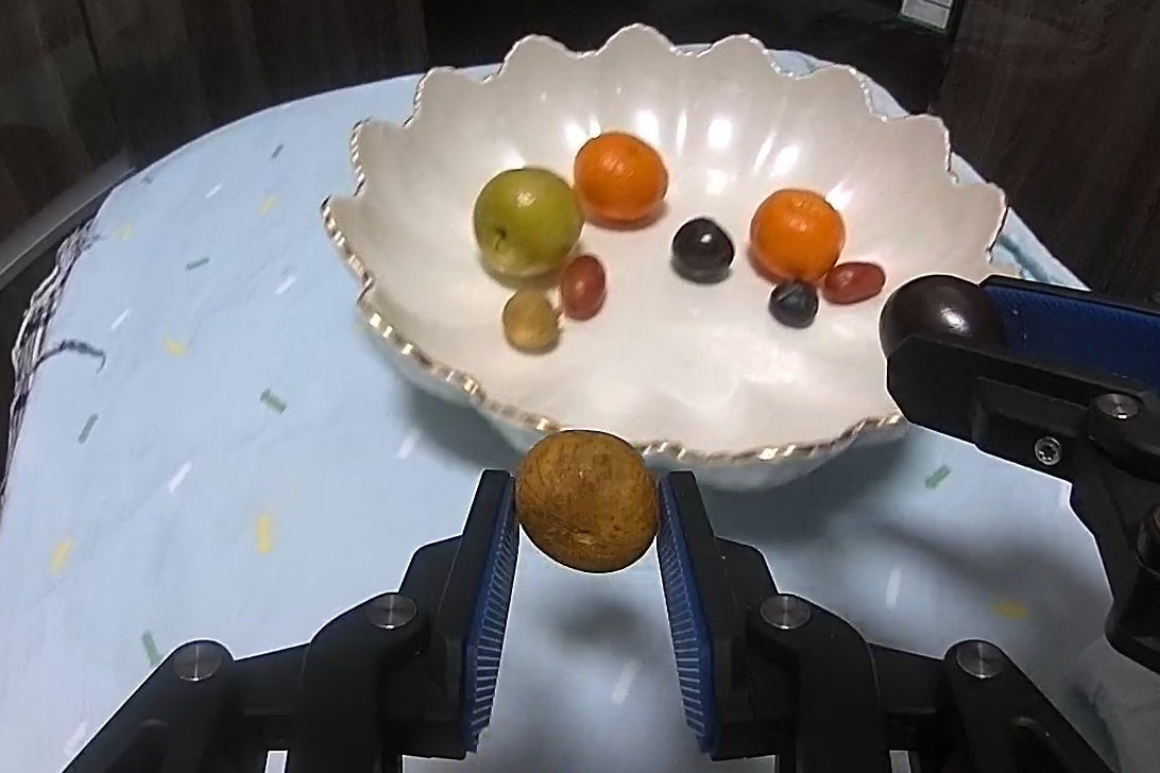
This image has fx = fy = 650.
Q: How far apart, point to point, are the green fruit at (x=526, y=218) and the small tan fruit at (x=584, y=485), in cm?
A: 17.3
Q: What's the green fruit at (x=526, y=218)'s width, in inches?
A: 1.8
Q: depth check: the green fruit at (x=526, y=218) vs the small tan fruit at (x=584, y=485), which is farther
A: green fruit
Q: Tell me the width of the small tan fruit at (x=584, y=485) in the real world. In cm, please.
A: 2.5
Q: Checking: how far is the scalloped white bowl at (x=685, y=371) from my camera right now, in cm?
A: 25.5
